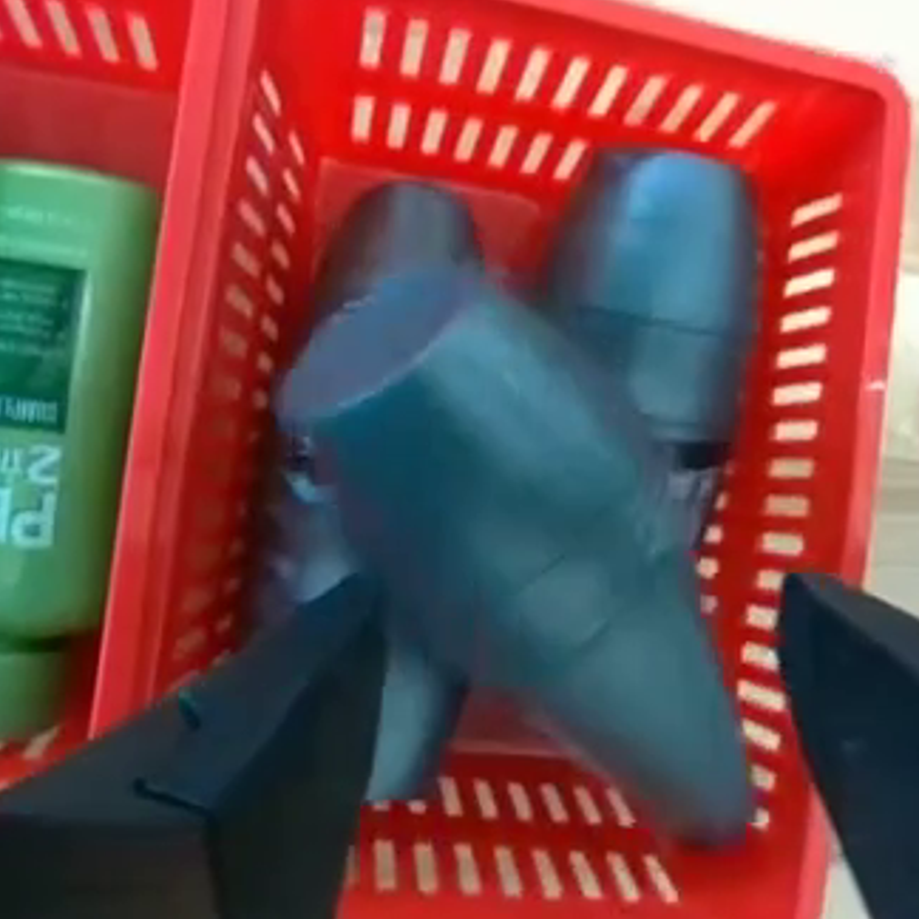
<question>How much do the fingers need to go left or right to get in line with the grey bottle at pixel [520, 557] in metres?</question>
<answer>0.01 to the left</answer>
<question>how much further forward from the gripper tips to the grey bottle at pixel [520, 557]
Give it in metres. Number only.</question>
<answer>0.01</answer>
